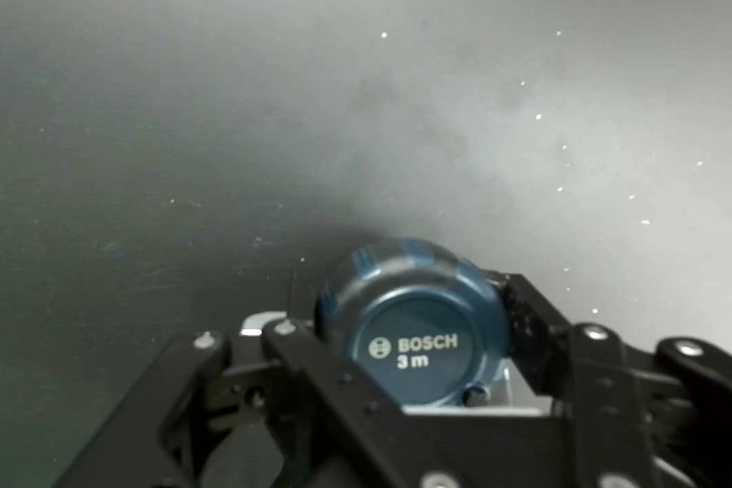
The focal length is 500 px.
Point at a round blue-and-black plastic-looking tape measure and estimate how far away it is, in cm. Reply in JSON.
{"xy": [414, 326], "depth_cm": 14.9}
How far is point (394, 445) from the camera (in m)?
0.08
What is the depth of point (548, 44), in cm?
18.4
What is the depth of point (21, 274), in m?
0.20
